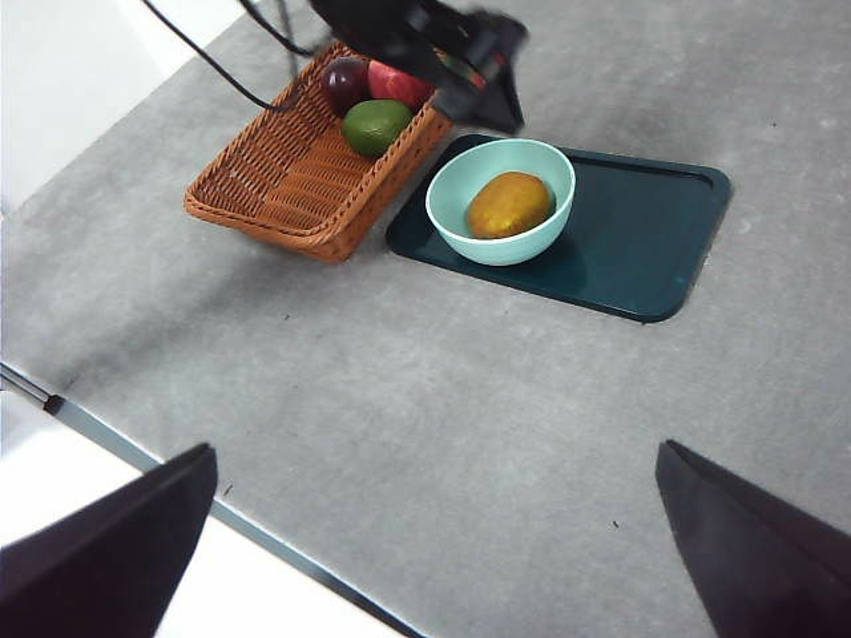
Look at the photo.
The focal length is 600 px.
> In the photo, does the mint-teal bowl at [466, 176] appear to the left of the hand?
nope
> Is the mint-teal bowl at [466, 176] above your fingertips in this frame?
yep
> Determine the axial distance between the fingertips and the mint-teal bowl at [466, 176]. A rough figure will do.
421 millimetres
